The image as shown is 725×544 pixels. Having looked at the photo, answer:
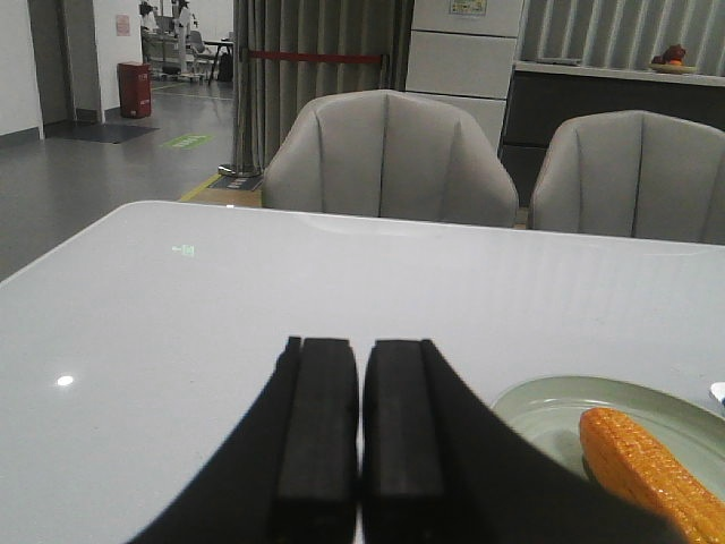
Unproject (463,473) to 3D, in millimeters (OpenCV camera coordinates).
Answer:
(13, 28, 70)

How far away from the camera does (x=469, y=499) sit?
66 millimetres

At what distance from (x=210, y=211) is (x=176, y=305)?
307mm

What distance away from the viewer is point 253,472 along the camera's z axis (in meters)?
0.072

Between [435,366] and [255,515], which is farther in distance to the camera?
[435,366]

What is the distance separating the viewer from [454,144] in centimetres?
110.7

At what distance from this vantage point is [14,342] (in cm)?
47.5

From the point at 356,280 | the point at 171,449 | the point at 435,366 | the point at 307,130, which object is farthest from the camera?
the point at 307,130

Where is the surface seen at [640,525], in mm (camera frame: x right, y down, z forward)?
(30, 30, 60)

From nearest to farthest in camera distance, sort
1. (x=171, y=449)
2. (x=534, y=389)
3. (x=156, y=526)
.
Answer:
(x=156, y=526)
(x=171, y=449)
(x=534, y=389)

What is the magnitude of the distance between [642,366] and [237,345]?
14.53 inches

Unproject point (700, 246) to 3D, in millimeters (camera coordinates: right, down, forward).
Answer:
(517, -1, 859)

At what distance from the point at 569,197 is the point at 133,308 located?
0.854 meters

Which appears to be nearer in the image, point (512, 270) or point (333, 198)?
point (512, 270)

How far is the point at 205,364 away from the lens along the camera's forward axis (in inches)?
18.32

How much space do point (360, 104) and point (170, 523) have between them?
1.112 m

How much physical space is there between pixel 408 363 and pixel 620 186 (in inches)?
46.07

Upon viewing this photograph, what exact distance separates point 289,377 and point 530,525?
49 mm

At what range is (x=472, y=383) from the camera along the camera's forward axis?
1.528 ft

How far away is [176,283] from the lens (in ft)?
1.977

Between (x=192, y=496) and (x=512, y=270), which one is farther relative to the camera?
(x=512, y=270)

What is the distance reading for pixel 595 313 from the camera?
61.1 cm

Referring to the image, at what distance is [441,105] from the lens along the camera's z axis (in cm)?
115.0
